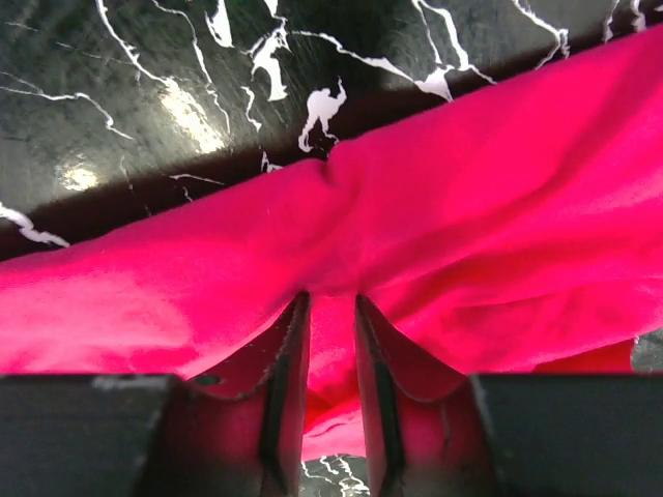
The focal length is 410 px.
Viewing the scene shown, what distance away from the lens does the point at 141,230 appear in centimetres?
12.5

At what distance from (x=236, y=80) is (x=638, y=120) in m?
0.109

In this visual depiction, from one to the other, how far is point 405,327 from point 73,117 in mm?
128

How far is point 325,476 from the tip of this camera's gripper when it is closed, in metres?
0.187

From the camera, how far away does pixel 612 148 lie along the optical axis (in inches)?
4.26

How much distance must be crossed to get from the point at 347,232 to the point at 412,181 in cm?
2.4

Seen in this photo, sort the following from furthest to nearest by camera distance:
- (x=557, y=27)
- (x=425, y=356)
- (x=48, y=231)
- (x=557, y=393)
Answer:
(x=48, y=231), (x=557, y=27), (x=425, y=356), (x=557, y=393)

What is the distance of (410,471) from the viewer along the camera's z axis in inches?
2.55

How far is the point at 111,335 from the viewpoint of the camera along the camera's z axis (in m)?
0.148

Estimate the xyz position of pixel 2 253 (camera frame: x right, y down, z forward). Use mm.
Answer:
(-125, 0, 151)

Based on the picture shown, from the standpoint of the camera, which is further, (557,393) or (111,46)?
(111,46)

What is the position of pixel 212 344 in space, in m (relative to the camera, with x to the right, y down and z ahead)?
(-0.044, 0.033, 0.146)

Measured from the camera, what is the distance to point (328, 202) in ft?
0.390

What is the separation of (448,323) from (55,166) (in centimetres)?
14.3

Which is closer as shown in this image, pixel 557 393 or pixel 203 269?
pixel 557 393

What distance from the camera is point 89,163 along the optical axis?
13.0 centimetres

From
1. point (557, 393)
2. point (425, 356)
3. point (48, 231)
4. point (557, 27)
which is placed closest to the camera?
point (557, 393)

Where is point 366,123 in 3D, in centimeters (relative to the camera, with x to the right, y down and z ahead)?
(0.9, -4.0, 12.6)

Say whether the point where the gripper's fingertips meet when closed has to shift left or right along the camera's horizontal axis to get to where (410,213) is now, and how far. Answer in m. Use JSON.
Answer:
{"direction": "right", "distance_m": 0.024}

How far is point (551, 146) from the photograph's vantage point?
112mm

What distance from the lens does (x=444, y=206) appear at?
119mm

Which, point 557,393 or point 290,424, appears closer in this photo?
point 557,393

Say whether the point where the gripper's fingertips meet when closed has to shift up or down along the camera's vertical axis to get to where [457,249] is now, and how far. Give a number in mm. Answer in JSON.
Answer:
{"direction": "up", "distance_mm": 21}

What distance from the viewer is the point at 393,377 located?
0.253ft

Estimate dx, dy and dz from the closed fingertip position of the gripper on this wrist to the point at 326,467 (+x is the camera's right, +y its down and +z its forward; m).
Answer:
(-0.004, 0.124, 0.120)

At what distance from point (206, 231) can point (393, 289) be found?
0.065m

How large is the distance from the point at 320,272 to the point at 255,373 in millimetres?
54
